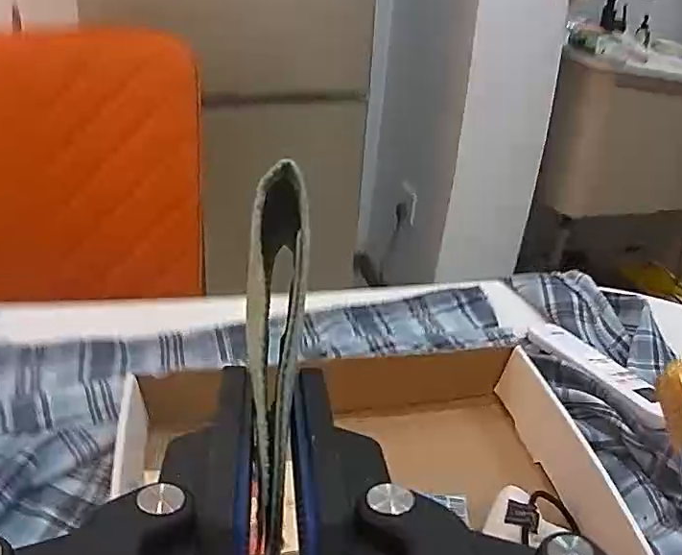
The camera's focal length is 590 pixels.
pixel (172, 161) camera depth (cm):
54.0
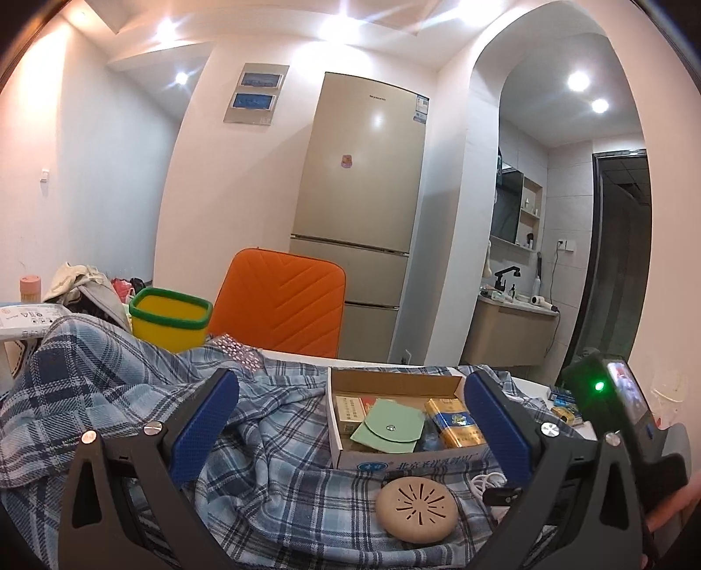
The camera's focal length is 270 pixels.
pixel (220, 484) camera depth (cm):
17.1
